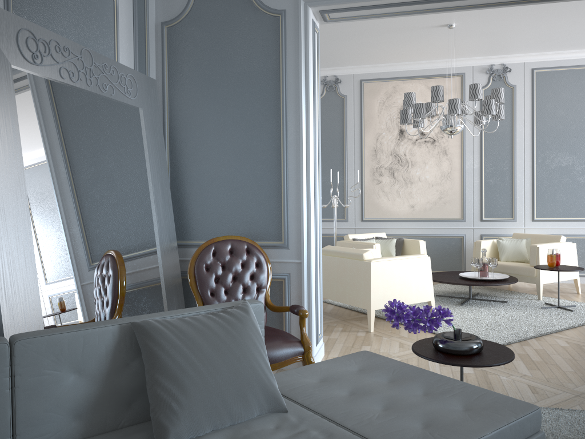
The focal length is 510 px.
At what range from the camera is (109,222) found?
2515mm

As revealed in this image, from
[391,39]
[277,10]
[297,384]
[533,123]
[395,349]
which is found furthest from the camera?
[533,123]

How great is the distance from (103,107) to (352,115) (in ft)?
14.6

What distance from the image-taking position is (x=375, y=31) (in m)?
5.18

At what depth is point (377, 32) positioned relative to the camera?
5.22m

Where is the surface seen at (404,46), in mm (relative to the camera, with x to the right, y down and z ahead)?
(1256, -1844, 5696)

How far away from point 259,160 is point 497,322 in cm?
246

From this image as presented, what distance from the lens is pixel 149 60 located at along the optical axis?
3141mm

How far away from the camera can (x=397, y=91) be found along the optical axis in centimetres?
647

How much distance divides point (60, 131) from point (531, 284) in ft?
18.2

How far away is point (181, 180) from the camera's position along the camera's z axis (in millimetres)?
3238

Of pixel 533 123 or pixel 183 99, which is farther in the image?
pixel 533 123

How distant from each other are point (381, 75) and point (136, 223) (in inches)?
182

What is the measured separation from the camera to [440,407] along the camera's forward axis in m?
1.62

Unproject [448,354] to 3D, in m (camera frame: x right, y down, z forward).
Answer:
(0.64, 0.59, 2.08)

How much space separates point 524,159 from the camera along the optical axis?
20.2 feet

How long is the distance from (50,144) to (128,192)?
0.60 metres

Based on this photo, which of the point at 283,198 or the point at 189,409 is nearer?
the point at 189,409

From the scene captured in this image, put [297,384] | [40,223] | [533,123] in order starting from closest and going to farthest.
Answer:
[297,384], [40,223], [533,123]

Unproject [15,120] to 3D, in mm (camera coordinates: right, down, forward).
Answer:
(-1078, -351, 1968)

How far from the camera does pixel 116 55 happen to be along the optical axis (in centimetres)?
281

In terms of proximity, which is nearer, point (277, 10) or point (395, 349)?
point (277, 10)

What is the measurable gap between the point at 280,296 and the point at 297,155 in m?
0.87
